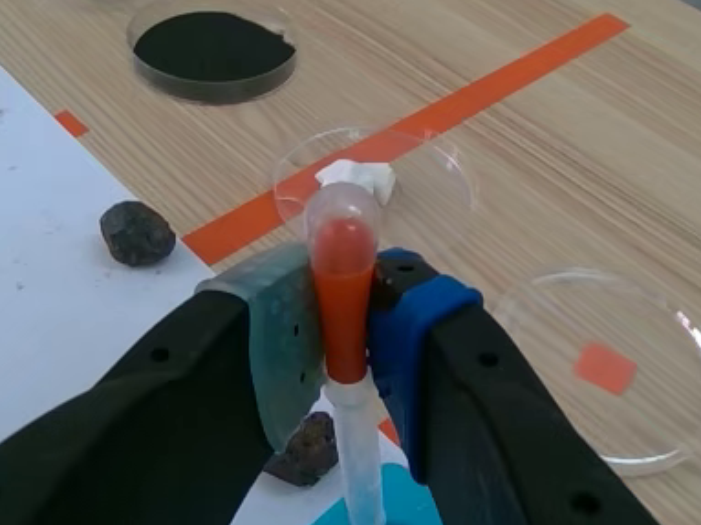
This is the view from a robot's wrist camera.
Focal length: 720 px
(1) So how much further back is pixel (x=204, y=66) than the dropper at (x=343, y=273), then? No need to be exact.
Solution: 275 millimetres.
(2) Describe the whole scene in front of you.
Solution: My two dark fingers, one with a blue tip covering and one with a grey-green one, are gripping a translucent dropper. Behind it is a light wooden table marked with orange strips, with several round dishes, one of them holding a black material. Two dark rocks and a white sheet are also in view.
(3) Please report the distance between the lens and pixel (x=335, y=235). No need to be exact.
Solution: 99 millimetres.
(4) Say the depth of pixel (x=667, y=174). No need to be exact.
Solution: 354 millimetres.
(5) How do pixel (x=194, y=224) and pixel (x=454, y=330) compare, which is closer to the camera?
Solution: Pixel (x=454, y=330).
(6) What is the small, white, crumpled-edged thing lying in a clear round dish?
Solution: It is a small white chunk of some material, though exactly what it's made of isn't clear.
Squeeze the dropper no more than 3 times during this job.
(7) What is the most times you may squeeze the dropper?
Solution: 3 times
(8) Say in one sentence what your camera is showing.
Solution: A gripper is holding a plastic dropper above a wooden table with dark rocks and round clear dishes on it.
